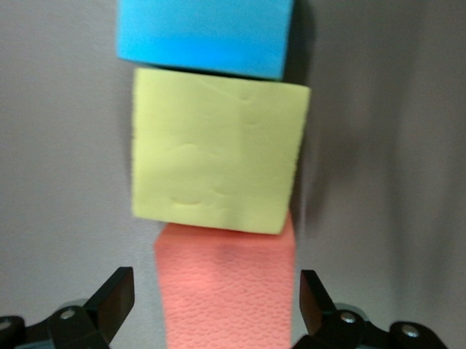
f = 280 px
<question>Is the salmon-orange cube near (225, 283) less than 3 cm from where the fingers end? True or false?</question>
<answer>false</answer>
